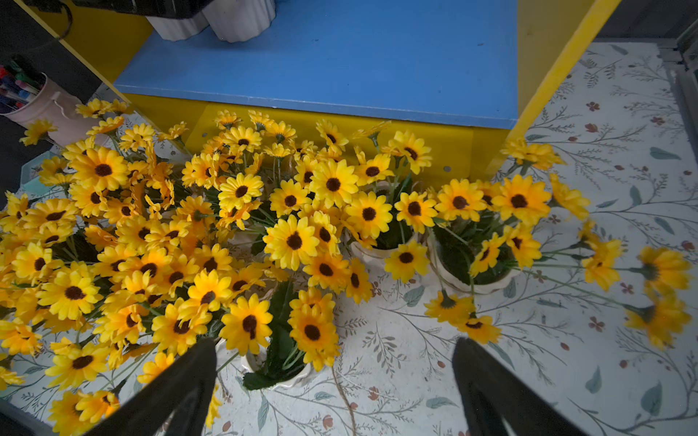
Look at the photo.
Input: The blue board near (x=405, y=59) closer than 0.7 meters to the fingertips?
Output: Yes.
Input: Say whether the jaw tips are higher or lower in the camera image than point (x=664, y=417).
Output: Higher.
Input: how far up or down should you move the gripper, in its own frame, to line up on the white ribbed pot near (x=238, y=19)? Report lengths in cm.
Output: 15.5 up
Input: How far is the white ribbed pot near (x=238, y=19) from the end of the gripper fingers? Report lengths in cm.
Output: 37.0
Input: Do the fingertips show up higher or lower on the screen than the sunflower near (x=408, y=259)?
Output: Lower.
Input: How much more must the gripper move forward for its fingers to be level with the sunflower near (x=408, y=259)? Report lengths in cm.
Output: 10.6
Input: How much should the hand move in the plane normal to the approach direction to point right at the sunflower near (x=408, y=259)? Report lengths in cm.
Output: 5.7 right / 3.6 down
